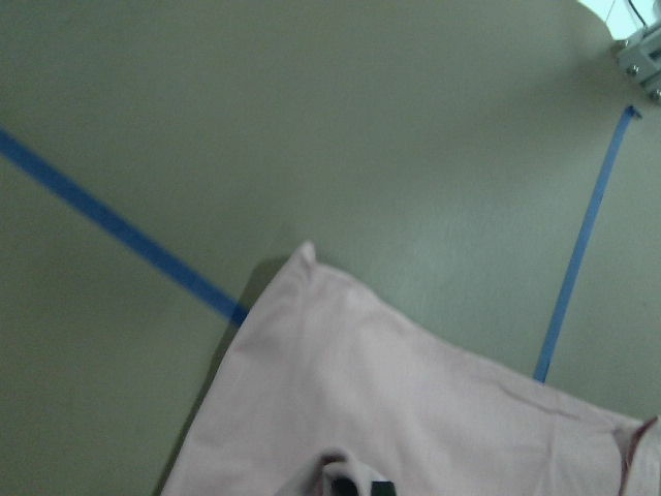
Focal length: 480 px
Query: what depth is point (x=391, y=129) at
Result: 33 cm
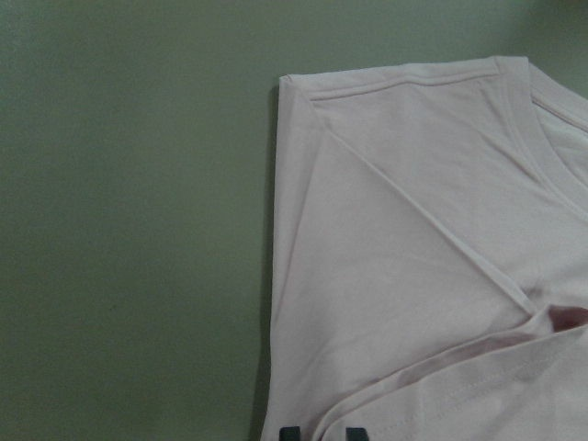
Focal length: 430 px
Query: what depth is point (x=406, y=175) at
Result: 22 cm
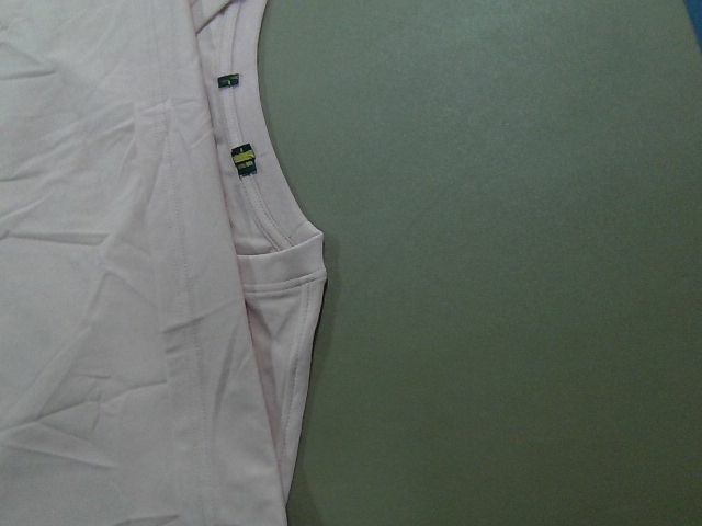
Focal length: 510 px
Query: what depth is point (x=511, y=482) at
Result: 23 cm
